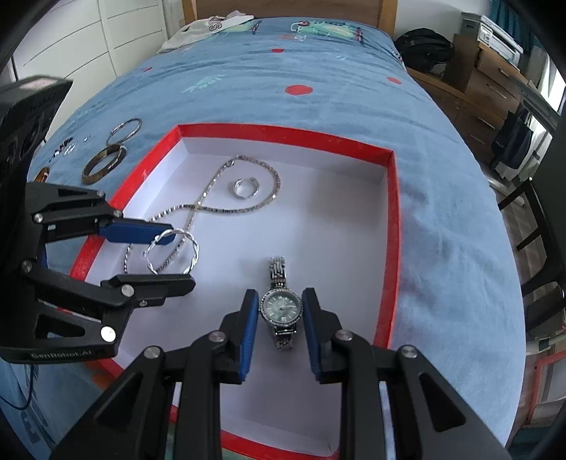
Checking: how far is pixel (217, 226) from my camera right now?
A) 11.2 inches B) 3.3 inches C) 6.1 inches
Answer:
C
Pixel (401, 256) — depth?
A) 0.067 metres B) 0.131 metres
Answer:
B
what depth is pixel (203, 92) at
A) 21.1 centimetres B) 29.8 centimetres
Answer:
B
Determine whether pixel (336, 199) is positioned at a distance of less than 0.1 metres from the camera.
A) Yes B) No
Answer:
B
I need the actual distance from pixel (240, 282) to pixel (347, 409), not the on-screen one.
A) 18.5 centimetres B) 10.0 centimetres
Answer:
B
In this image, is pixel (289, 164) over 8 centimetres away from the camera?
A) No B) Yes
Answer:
B
